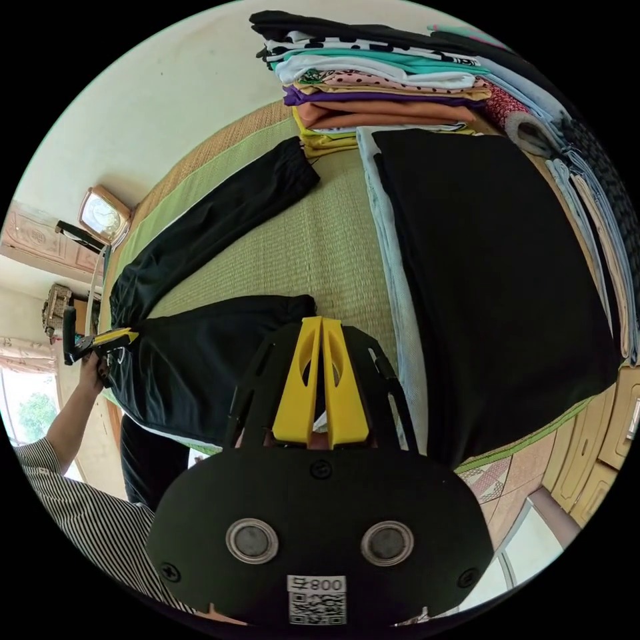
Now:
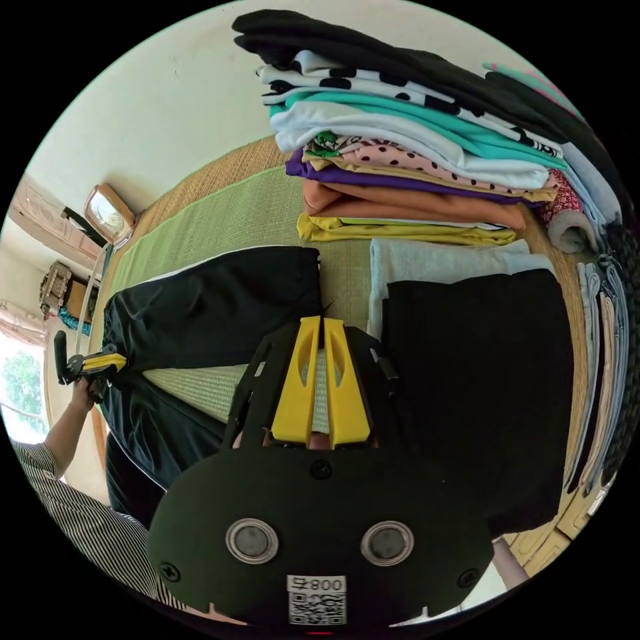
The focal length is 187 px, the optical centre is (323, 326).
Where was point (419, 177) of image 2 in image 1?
[379, 90]
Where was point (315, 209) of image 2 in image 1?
[309, 121]
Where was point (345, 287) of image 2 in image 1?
[343, 176]
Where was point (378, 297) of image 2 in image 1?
[370, 156]
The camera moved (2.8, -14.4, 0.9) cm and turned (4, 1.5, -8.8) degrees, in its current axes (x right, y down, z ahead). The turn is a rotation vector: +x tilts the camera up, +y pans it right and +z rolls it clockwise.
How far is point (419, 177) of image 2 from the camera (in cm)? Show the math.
Same point in image 1: (379, 90)
Lens distortion: too large to triangulate
Estimated depth ~ 12.2 cm
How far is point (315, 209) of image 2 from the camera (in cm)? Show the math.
Same point in image 1: (309, 121)
Lens distortion: too large to triangulate
Estimated depth ~ 17.1 cm
